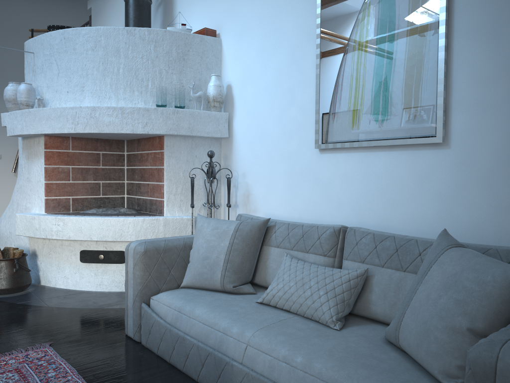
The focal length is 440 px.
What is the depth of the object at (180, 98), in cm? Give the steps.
Edges: (180, 87), (179, 108)
Real size ~ 18.3 cm
Size in the image = sqrt((180 - 179)**2 + (108 - 87)**2) = 21 px
Depth = focal length * real size / size in the image = 440 * 18.3 / 21 = 383.4 cm
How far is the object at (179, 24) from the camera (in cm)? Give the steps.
Edges: (166, 28), (192, 28)
Real size ~ 23.3 cm
Size in the image = 192 - 166 = 26 px
Depth = focal length * real size / size in the image = 440 * 23.3 / 26 = 394.3 cm
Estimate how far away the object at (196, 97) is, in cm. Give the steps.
Edges: (193, 82), (202, 110)
Real size ~ 26.2 cm
Size in the image = sqrt((202 - 193)**2 + (110 - 82)**2) = 29 px
Depth = focal length * real size / size in the image = 440 * 26.2 / 29 = 397.5 cm
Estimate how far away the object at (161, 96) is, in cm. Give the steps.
Edges: (161, 86), (161, 107)
Real size ~ 18.0 cm
Size in the image = 107 - 86 = 21 px
Depth = focal length * real size / size in the image = 440 * 18.0 / 21 = 377.1 cm
